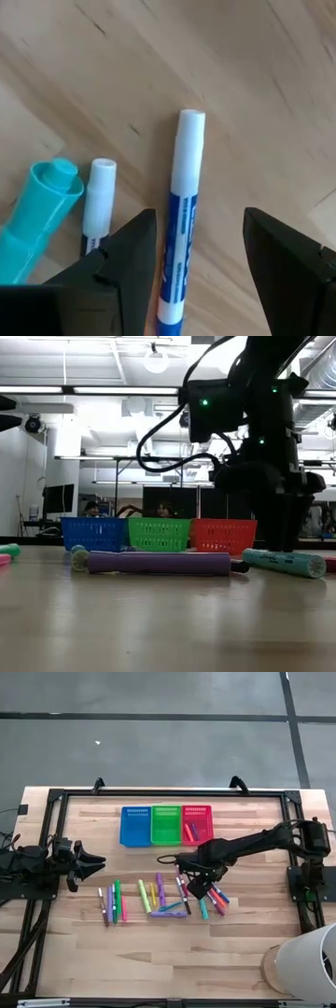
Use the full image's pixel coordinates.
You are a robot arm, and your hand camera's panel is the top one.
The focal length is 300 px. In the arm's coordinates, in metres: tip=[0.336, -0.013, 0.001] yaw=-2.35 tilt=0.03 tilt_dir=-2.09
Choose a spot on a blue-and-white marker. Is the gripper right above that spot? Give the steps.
Blue-and-white marker: pixel (181, 224)
Where the gripper would land: (200, 208)
Gap right in the picture ≈ -0.009 m
Gap up in the picture ≈ -0.003 m
Picture right, in the arm's axes = (cos(yaw), sin(yaw)) = (cos(-2.35), sin(-2.35)) = (-0.703, -0.711)
Picture up, in the arm's axes = (-sin(yaw), cos(yaw)) = (0.711, -0.703)
Move = gap right × picture right + gap up × picture up = -0.009 × (-0.703, -0.711) + (-0.003) × (0.711, -0.703) = (0.004, 0.009) m
Goal = tip + move = (0.336, -0.013) + (0.004, 0.009) = (0.340, -0.004) m
Distance to move = √(0.004² + 0.009²) = 0.010 m
Lined up (within 0.02 m)? 0.010 < 0.02, so yes
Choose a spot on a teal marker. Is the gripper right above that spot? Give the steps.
Teal marker: pixel (23, 229)
Where the gripper would land: (200, 208)
Gap right in the picture ≈ -0.062 m
Gap up in the picture ≈ 0.001 m
Picture right, in the arm's axes = (cos(yaw), sin(yaw)) = (cos(-2.35), sin(-2.35)) = (-0.703, -0.711)
Picture up, in the arm's axes = (-sin(yaw), cos(yaw)) = (0.711, -0.703)
Move = gap right × picture right + gap up × picture up = -0.062 × (-0.703, -0.711) + 0.001 × (0.711, -0.703) = (0.044, 0.043) m
Goal = tip + move = (0.336, -0.013) + (0.044, 0.043) = (0.380, 0.030) m
Distance to move = √(0.044² + 0.043²) = 0.062 m
Lined up (within 0.02 m)? 0.062 ≥ 0.02, so no
